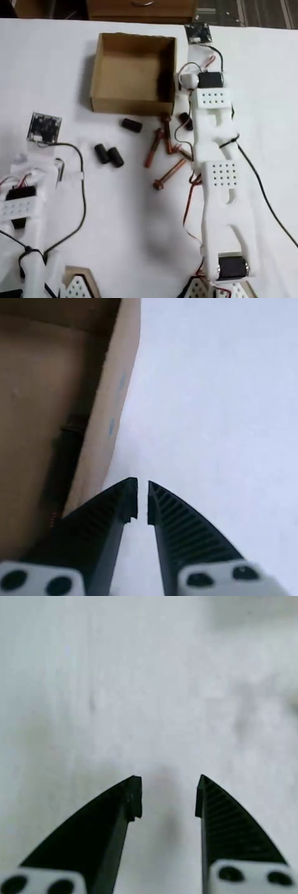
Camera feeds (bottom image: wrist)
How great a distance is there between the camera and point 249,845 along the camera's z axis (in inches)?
3.43

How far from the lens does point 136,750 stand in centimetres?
16.3

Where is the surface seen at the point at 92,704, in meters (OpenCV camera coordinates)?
(-0.036, -0.026, 0.178)

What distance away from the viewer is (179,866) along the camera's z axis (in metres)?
0.14

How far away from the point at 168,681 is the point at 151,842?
9.2 cm

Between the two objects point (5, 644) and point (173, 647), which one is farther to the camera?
point (5, 644)

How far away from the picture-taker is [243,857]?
0.269 feet

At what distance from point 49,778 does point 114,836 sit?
9.2 cm

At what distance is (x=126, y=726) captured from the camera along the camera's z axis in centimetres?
16.8

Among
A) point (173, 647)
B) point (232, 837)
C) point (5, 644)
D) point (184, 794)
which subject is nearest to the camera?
point (232, 837)

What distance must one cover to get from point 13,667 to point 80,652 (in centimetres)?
5.3

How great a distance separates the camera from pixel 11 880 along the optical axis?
7.3 centimetres

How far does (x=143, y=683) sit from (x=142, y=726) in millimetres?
27

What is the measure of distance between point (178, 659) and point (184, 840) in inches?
4.09

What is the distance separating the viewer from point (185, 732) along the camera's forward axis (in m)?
0.16

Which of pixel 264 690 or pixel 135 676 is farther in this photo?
pixel 135 676

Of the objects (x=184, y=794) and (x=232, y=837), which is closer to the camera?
(x=232, y=837)

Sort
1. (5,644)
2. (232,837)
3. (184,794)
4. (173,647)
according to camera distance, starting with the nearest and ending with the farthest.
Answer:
1. (232,837)
2. (184,794)
3. (173,647)
4. (5,644)

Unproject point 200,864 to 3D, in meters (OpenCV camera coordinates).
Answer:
(0.026, 0.060, 0.140)

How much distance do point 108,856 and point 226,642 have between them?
134 mm

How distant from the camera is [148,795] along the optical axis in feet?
0.51

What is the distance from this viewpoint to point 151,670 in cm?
17.3

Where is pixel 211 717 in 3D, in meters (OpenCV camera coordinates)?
(0.035, -0.015, 0.156)
